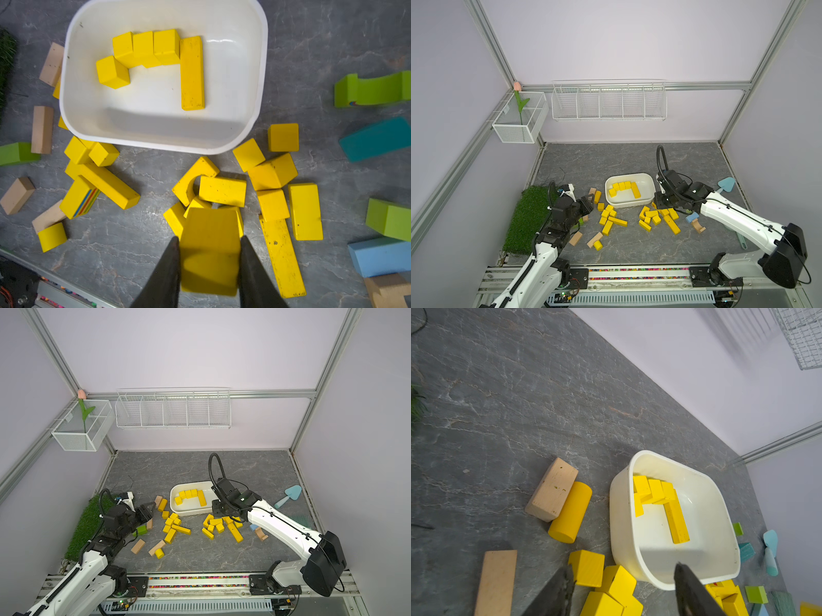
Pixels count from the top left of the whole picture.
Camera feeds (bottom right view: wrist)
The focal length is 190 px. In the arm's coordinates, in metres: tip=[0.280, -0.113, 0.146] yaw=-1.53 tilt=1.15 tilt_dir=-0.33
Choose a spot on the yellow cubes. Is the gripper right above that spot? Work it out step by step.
Yellow cubes: pixel (600, 614)
Spot straight below the gripper: (533, 584)
Error right in the picture ~ 0.059 m
Error up in the picture ~ -0.022 m
Picture right, in the arm's axes = (cos(yaw), sin(yaw)) = (cos(-1.53), sin(-1.53)) = (0.041, -0.999)
Picture up, in the arm's axes = (-sin(yaw), cos(yaw)) = (0.999, 0.041)
Move = error right * picture right + error up * picture up = 0.059 * (0.041, -0.999) + (-0.022) * (0.999, 0.041) = (-0.020, -0.060) m
New position = tip + move = (0.280, -0.113) + (-0.020, -0.060) = (0.260, -0.173) m
Distance to move = sqrt((-0.020)**2 + (-0.060)**2) = 0.063 m
Lined up (within 0.02 m)? 0.063 >= 0.02, so no
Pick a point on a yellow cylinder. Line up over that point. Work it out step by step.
Yellow cylinder: pixel (571, 512)
Spot straight below the gripper: (533, 584)
Error right in the picture ~ 0.017 m
Error up in the picture ~ 0.064 m
Picture right, in the arm's axes = (cos(yaw), sin(yaw)) = (cos(-1.53), sin(-1.53)) = (0.041, -0.999)
Picture up, in the arm's axes = (-sin(yaw), cos(yaw)) = (0.999, 0.041)
Move = error right * picture right + error up * picture up = 0.017 * (0.041, -0.999) + 0.064 * (0.999, 0.041) = (0.065, -0.014) m
New position = tip + move = (0.280, -0.113) + (0.065, -0.014) = (0.345, -0.127) m
Distance to move = sqrt(0.065**2 + (-0.014)**2) = 0.066 m
Lined up before moving (within 0.02 m)? 0.066 >= 0.02, so no
